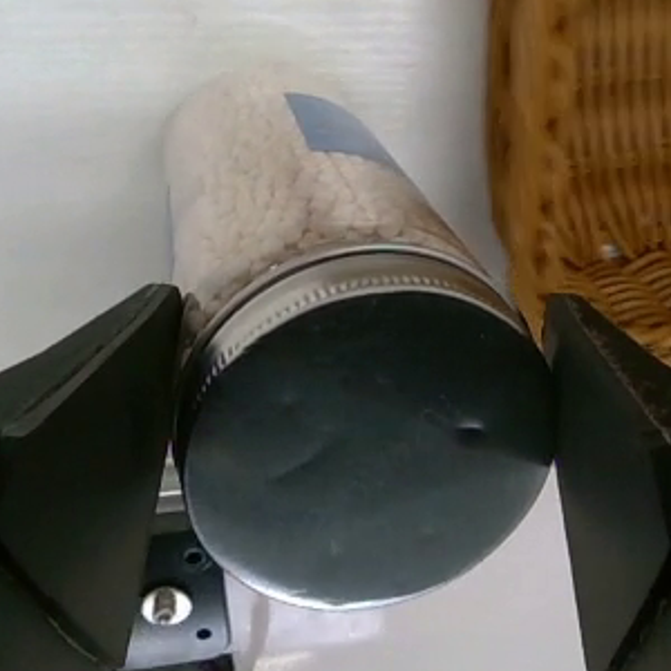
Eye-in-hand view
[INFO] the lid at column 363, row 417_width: 5.4 centimeters.
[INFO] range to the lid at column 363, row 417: 12.5 centimeters.
